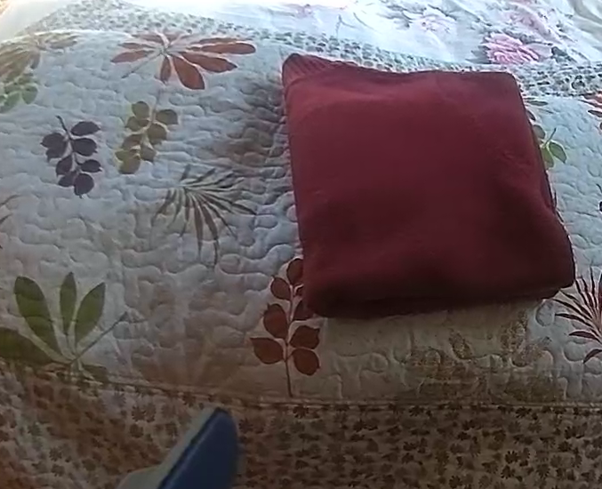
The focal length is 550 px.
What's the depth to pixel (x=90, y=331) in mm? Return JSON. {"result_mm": 464}
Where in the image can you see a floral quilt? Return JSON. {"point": [100, 217]}
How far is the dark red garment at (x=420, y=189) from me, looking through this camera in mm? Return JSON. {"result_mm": 453}
